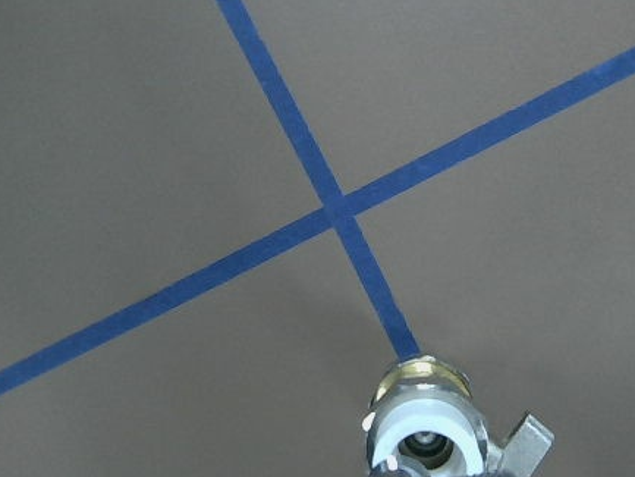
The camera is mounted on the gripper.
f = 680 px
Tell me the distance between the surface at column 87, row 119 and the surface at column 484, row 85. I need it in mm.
178
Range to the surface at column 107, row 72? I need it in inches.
12.2
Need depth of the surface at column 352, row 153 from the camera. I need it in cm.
29.5
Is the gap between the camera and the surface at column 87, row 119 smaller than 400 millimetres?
yes
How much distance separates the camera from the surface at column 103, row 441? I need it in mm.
317
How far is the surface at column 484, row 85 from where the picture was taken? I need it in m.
0.285
